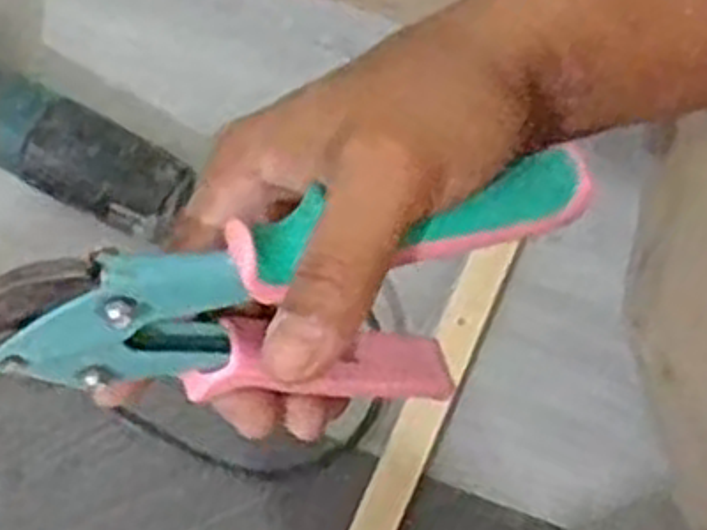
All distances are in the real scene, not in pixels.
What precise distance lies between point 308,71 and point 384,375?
47.5 cm

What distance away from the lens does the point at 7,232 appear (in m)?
0.80

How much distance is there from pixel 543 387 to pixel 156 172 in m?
0.28

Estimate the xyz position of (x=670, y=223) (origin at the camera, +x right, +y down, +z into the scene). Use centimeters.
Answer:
(11.2, -1.4, 43.9)

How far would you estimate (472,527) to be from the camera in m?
0.75

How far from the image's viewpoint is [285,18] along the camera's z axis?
87.2 cm

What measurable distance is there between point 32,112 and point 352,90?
0.47m

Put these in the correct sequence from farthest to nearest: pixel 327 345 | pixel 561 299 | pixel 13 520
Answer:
pixel 561 299 > pixel 13 520 > pixel 327 345

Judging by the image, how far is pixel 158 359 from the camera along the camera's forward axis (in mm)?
359

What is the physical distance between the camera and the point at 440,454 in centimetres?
75.7

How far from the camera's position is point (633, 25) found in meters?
0.36

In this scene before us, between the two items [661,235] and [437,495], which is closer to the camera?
[661,235]

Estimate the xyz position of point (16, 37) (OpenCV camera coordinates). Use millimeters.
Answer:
(-237, -160, 854)

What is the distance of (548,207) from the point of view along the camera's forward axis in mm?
352

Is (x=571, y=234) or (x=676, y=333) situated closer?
(x=676, y=333)

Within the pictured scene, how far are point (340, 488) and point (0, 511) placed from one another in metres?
0.21

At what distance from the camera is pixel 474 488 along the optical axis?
0.76 meters

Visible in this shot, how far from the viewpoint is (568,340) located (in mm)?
811

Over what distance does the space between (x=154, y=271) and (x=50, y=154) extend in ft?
1.53

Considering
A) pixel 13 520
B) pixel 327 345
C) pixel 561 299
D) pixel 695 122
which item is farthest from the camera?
pixel 561 299

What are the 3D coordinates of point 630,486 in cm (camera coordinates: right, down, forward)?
(17.0, 13.7, 75.4)

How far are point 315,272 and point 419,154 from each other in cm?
4.0

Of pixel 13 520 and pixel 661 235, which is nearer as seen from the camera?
pixel 661 235
